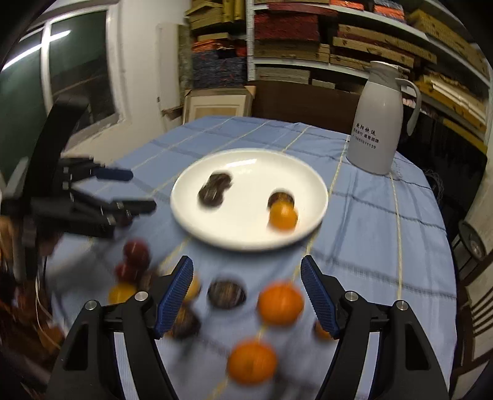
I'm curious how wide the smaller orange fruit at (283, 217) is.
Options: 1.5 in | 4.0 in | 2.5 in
1.5 in
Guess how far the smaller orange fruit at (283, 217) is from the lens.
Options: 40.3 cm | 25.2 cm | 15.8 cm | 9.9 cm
25.2 cm
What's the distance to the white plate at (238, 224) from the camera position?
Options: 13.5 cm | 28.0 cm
28.0 cm
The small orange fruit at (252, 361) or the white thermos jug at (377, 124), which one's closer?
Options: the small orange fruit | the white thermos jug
the small orange fruit
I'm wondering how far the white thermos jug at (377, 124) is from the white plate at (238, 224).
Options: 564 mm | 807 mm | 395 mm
395 mm
